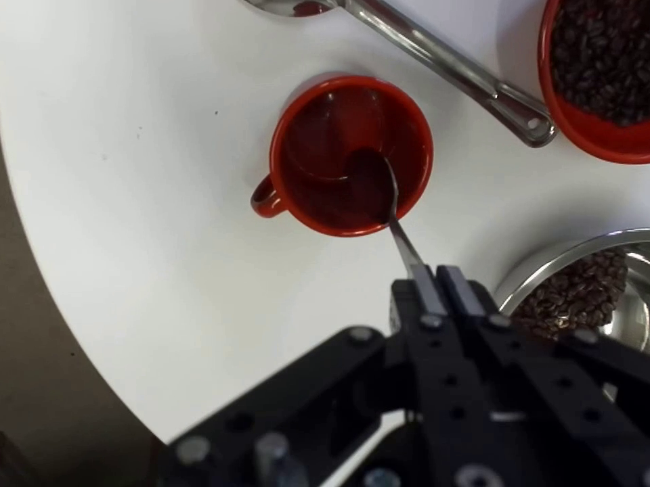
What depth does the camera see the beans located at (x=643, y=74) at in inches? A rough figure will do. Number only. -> 13
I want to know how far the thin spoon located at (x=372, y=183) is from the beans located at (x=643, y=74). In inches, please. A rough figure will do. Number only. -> 8
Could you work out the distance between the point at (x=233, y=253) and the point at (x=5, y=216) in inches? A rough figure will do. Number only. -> 36
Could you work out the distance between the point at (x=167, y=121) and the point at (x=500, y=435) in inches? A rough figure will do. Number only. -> 12
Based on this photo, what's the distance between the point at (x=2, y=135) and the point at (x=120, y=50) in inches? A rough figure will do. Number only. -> 4
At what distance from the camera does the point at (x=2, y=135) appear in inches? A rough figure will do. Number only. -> 13
